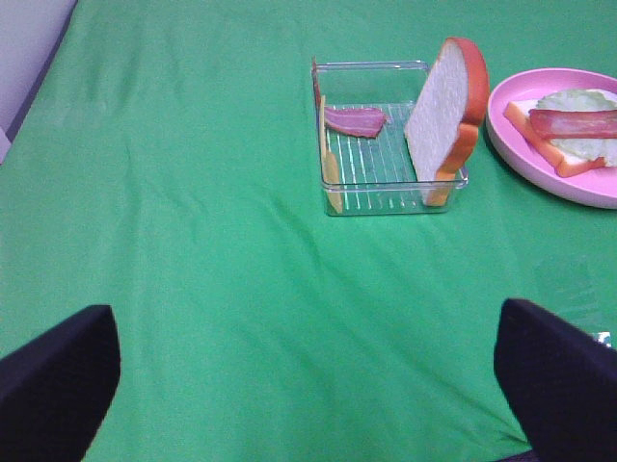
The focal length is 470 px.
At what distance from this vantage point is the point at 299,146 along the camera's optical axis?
52.5 cm

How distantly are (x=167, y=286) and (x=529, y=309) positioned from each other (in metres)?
0.35

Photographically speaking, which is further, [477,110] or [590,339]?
[477,110]

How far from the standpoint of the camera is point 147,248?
43.5 cm

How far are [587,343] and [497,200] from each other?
1.343ft

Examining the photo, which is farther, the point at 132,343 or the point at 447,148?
the point at 447,148

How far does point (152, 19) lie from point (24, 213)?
364 millimetres

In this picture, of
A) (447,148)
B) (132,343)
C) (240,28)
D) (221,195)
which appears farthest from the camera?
(240,28)

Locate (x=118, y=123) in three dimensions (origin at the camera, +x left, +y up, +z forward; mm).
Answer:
(215, 98, 545)

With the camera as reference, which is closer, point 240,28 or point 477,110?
point 477,110

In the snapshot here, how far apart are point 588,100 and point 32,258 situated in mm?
591

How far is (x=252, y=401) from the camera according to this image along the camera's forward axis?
1.149 ft

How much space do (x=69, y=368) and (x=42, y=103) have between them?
55.9 centimetres

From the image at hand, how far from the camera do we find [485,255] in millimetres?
436

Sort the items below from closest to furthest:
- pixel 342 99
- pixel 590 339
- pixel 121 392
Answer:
pixel 590 339, pixel 121 392, pixel 342 99

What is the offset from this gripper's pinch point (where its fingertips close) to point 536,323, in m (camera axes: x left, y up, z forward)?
(-0.049, 0.007, -0.018)

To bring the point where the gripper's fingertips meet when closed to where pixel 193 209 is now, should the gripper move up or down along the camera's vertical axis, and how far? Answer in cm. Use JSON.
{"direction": "up", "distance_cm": 3.2}

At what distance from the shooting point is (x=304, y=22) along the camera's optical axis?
2.273 feet

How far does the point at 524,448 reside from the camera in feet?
1.09

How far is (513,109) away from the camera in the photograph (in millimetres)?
539

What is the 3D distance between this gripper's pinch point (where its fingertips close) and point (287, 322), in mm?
277

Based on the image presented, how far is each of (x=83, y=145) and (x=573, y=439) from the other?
0.53m

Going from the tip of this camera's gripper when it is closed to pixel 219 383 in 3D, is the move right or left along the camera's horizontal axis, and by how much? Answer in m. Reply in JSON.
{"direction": "left", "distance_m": 0.065}

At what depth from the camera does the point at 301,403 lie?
13.76 inches

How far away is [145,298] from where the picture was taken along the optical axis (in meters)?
0.40

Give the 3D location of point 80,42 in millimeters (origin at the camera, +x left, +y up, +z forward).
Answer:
(305, 226, 649)

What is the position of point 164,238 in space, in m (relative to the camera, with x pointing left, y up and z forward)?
(0.132, -0.026, 0.443)
